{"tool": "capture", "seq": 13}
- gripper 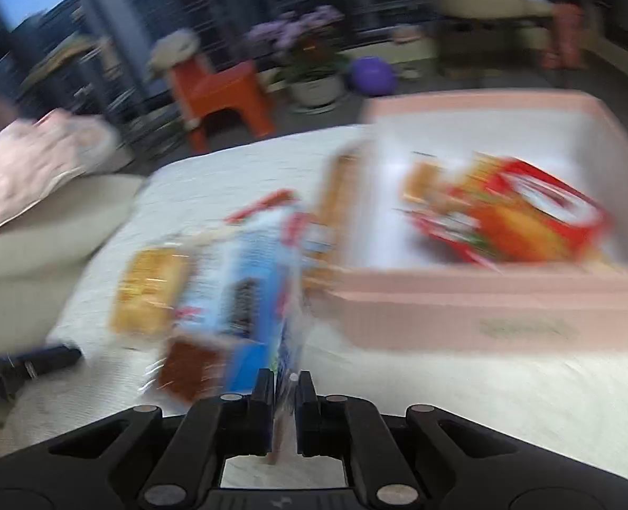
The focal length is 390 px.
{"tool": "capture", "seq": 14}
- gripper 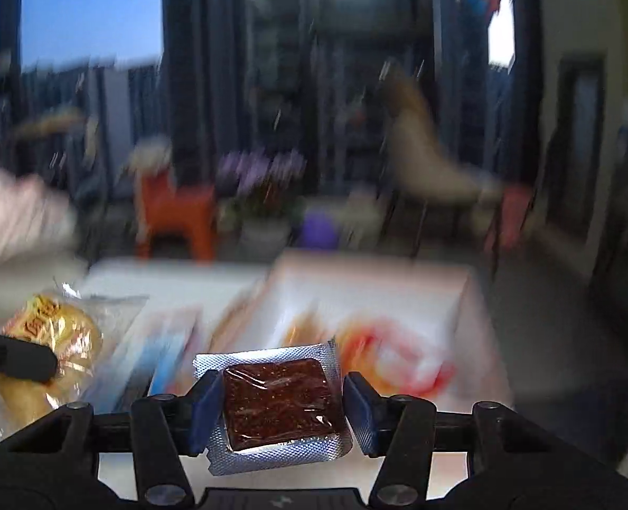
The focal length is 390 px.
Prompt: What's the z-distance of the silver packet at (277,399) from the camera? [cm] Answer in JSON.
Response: {"answer_cm": 12.4}

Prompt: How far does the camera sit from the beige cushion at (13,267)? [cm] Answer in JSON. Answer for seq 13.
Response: {"answer_cm": 30.5}

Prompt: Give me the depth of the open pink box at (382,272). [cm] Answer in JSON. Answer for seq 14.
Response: {"answer_cm": 40.3}

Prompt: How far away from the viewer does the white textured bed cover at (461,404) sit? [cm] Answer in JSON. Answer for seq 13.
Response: {"answer_cm": 19.5}

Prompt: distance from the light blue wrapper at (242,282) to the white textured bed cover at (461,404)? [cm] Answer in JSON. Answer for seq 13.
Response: {"answer_cm": 16.5}

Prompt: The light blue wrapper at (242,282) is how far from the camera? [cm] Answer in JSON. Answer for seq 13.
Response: {"answer_cm": 27.2}

